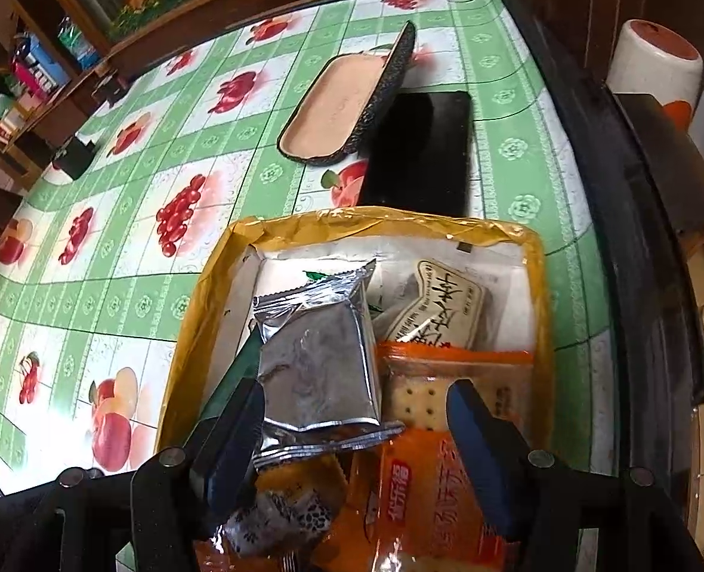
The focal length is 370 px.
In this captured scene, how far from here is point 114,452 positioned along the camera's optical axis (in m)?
0.230

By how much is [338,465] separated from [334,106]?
11.78 inches

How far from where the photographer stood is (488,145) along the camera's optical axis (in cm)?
25.5

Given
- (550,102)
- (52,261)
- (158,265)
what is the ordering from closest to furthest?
1. (550,102)
2. (158,265)
3. (52,261)

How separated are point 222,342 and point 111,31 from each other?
1654 millimetres

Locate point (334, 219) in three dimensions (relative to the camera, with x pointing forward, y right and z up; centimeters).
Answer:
(20.9, -1.0, 3.8)

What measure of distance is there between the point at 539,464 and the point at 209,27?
150.0 centimetres

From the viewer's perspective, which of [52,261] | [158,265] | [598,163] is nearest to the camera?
[598,163]

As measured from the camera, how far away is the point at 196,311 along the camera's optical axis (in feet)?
0.661

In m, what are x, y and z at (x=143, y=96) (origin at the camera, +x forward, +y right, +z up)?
(0.528, -0.383, 0.349)

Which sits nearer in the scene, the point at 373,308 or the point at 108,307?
the point at 373,308

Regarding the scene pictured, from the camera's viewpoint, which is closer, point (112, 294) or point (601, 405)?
point (601, 405)

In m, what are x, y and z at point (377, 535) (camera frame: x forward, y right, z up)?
(0.123, 0.010, -0.101)

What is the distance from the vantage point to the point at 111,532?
5.3cm

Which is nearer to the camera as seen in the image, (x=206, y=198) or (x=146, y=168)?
(x=206, y=198)

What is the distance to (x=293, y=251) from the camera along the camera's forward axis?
0.758 ft

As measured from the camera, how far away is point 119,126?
1.640 feet

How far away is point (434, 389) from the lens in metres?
0.144

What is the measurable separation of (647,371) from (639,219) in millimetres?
113

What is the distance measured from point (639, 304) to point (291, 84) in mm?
396

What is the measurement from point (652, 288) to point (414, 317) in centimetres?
15.8

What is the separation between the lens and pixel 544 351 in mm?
149

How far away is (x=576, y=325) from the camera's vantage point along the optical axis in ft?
0.537
